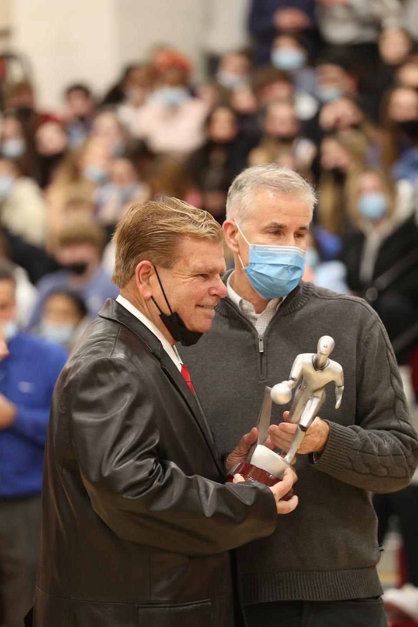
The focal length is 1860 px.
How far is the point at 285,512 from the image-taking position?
4645 mm

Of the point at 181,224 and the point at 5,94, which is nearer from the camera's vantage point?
the point at 181,224

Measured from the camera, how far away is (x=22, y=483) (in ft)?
29.1

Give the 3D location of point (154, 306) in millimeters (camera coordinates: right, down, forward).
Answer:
(-137, -17, 4684)

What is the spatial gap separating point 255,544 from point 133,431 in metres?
1.11

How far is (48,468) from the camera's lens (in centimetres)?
464

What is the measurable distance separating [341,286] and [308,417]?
7464mm

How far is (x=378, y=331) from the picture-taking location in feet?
17.6

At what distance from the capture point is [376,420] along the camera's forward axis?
521cm

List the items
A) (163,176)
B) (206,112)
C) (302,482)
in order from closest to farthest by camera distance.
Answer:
(302,482) < (163,176) < (206,112)

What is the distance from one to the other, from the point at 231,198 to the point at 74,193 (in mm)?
9275

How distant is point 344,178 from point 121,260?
9.53 meters

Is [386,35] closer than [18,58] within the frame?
Yes

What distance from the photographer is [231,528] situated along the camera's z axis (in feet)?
14.1

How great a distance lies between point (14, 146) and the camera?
19.2 m

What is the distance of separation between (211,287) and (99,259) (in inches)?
311

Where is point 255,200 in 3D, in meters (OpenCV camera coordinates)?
(0.14, -0.33, 5.40)

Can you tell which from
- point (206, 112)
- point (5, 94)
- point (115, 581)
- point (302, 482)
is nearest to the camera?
point (115, 581)

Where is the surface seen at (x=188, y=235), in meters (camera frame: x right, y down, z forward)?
(-0.05, -0.19, 4.60)

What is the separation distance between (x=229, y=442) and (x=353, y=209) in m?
7.84

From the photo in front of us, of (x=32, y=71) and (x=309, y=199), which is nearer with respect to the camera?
(x=309, y=199)

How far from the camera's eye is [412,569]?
9383 mm

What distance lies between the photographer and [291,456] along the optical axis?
4.77m
